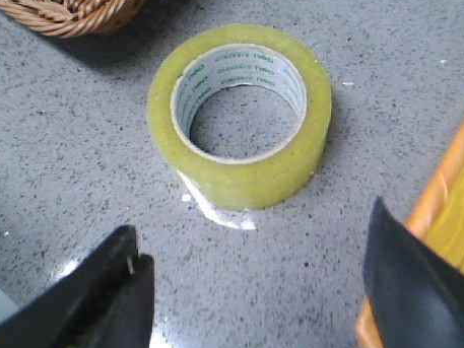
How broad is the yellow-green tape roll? 4.5in
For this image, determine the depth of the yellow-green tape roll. 12.8in
